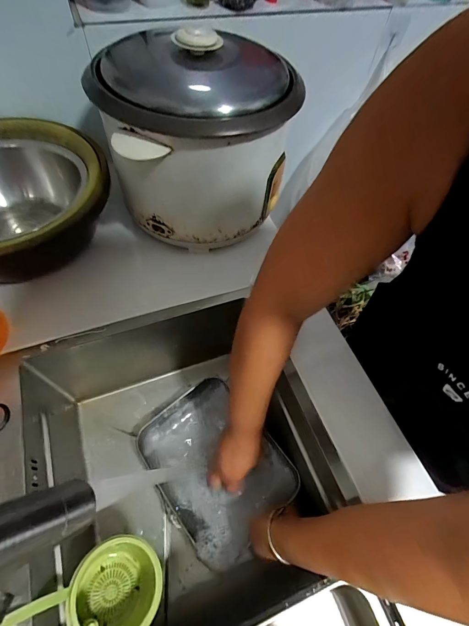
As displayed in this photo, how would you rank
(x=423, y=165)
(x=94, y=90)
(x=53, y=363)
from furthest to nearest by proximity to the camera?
(x=53, y=363), (x=94, y=90), (x=423, y=165)

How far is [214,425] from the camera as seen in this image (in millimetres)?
596

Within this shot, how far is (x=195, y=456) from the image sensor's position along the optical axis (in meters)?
0.556

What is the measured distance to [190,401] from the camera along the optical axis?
61.7 centimetres

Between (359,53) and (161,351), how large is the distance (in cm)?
85.4

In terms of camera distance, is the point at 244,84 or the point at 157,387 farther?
the point at 157,387

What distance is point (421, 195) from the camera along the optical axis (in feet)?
0.735

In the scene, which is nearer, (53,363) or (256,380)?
(256,380)

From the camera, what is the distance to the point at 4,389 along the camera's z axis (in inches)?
17.66

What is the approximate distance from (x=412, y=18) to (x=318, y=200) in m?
0.802

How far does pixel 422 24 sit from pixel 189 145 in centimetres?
79.1

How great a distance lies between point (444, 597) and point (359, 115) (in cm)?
38.4

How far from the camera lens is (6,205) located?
1.825 ft

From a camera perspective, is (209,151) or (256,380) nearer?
(209,151)

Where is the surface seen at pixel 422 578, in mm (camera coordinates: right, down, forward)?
(157, 221, 263)

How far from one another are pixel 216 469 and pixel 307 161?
2.778 feet

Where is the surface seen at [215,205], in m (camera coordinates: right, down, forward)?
(-0.030, -0.168, 0.491)

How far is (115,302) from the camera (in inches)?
23.24

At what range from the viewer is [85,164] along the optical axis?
0.507m

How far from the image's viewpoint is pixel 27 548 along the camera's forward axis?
113 mm

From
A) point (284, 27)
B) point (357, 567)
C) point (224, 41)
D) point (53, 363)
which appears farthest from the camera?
point (284, 27)

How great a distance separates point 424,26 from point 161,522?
3.992 ft

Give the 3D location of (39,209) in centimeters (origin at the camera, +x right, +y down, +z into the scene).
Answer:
(-36.3, -19.2, 58.6)
